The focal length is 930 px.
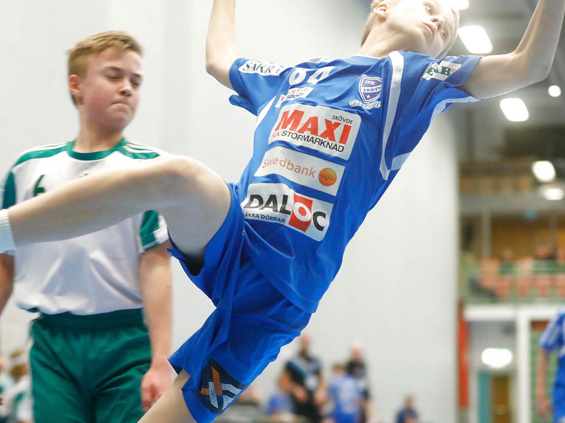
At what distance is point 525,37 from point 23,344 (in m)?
8.69

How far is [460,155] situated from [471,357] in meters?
6.44

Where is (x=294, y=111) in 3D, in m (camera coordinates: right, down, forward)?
(0.04, -0.30, 2.80)

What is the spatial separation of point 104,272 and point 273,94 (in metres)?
0.80

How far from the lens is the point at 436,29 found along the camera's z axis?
3151 mm

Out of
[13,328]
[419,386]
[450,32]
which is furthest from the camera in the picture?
[419,386]

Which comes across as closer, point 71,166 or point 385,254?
point 71,166

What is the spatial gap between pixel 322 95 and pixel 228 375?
89cm

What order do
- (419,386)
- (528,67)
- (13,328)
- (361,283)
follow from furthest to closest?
1. (419,386)
2. (361,283)
3. (13,328)
4. (528,67)

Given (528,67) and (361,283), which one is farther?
(361,283)

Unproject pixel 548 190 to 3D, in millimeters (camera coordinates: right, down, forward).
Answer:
(8981, -720, 31623)

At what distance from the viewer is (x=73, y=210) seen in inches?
87.7

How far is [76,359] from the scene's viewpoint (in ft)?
9.58

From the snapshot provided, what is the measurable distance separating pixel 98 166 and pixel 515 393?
27.9 metres

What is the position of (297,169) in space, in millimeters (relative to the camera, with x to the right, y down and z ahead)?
(42, -121, 2675)

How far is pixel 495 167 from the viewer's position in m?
31.4

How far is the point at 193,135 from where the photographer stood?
1206 cm

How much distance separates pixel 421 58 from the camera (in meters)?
2.86

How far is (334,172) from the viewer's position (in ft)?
8.81

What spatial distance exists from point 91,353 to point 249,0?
1070 centimetres

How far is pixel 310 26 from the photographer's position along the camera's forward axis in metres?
15.4

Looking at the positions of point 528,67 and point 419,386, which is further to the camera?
point 419,386

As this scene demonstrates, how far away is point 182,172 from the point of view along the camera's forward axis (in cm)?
226
